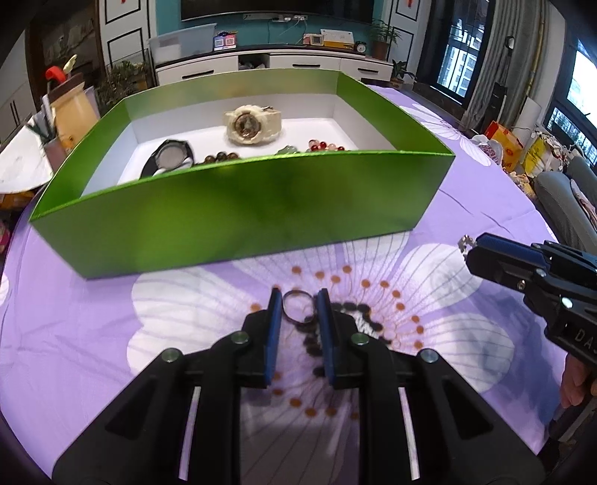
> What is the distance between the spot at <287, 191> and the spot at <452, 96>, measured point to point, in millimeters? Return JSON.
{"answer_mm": 3139}
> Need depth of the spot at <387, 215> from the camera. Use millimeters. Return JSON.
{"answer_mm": 146}
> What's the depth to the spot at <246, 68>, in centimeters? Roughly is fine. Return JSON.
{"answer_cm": 138}
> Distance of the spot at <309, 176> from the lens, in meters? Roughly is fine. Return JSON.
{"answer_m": 0.10}
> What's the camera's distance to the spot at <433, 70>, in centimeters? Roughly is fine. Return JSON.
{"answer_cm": 192}
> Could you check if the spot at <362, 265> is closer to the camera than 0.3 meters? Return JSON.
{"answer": true}
